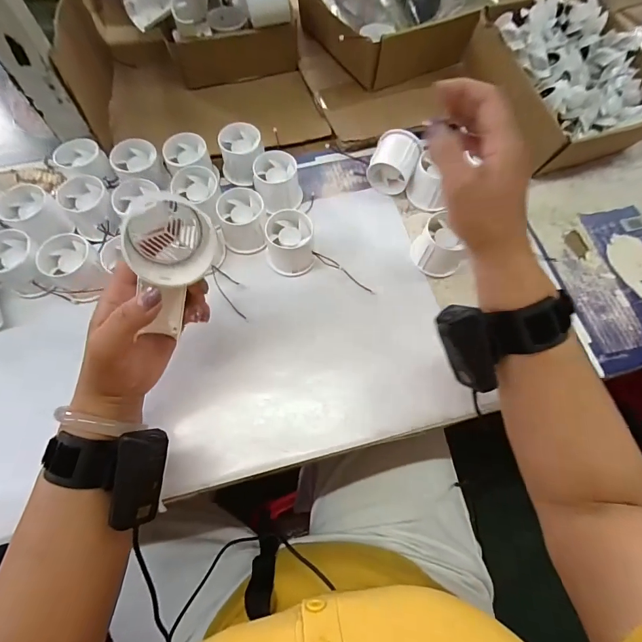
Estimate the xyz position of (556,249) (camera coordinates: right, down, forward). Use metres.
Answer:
(0.280, -0.085, 0.440)

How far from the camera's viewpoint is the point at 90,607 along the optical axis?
0.903ft

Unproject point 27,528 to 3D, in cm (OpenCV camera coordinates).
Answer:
(-21.8, 15.4, 27.1)

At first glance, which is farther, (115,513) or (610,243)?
(610,243)

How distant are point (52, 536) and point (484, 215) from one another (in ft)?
1.287

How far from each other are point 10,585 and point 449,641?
11.54 inches

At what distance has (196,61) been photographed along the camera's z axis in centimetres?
51.7

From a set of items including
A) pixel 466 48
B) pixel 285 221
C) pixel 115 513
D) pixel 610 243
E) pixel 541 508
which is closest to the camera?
pixel 115 513

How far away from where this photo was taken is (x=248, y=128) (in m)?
0.448

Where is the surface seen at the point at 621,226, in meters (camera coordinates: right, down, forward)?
(0.374, -0.117, 0.461)

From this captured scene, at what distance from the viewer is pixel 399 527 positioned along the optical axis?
0.432 meters

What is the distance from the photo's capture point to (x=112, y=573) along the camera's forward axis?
29.3 cm

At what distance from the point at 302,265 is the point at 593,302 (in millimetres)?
330

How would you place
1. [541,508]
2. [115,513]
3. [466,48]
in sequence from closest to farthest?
[115,513], [541,508], [466,48]

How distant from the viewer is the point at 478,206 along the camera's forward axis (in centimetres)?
25.8

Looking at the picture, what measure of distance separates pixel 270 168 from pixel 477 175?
0.860 ft

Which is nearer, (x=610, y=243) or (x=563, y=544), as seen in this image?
(x=563, y=544)

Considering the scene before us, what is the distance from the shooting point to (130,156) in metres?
0.429

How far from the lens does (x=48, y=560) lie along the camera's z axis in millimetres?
266

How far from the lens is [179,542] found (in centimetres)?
46.2

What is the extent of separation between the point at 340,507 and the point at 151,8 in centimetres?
69.8

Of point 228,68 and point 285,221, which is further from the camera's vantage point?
point 228,68

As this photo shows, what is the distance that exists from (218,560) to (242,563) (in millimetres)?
33
